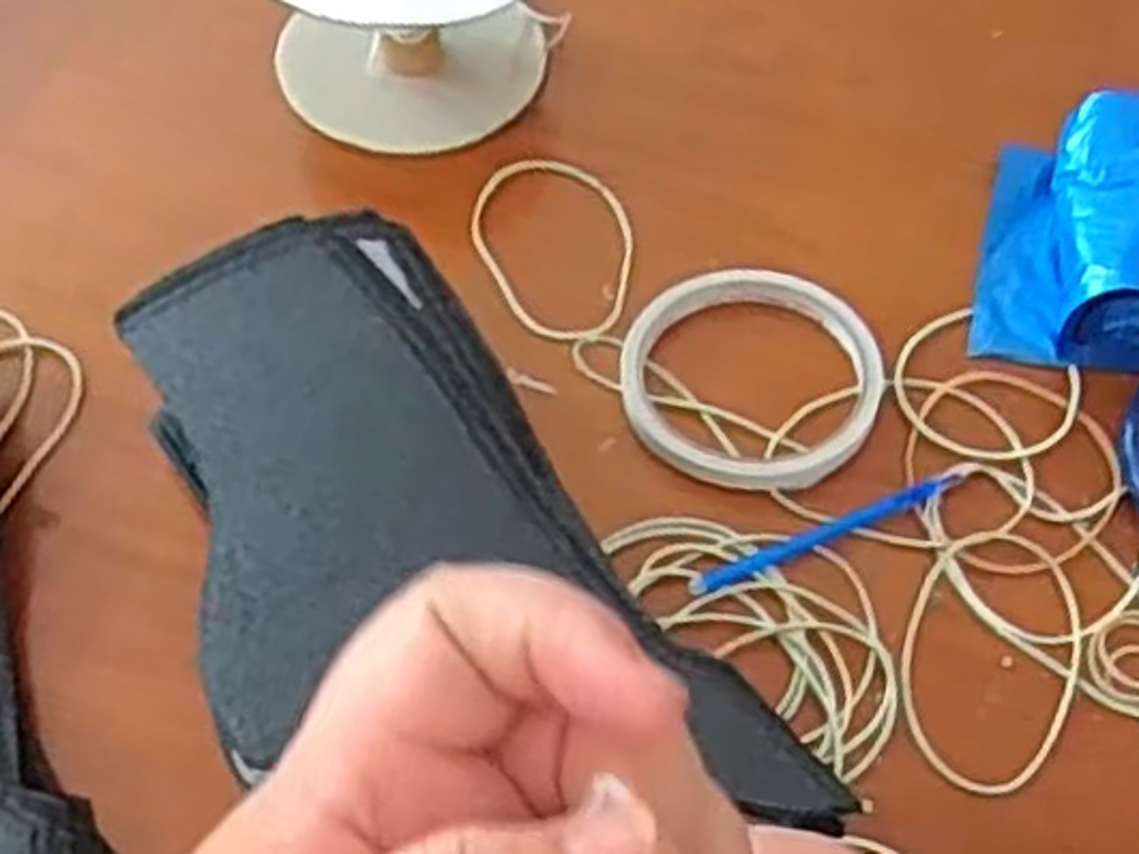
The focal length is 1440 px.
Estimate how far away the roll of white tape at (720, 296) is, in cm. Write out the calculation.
Edge pixels: (618, 380), (885, 380)
True size parallel to the image plane ≈ 9.1 cm
Apparent size = 885 − 618 = 267 px
Depth = focal length × true size ÷ apparent size = 1440 × 9.1 ÷ 267 = 49.1 cm
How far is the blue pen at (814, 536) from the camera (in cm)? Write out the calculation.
Edge pixels: (691, 592), (962, 473)
True size parallel to the image plane ≈ 9.6 cm
Apparent size = √((962 − 691)² + (592 − 473)²) = 296 px
Depth = focal length × true size ÷ apparent size = 1440 × 9.6 ÷ 296 = 46.7 cm
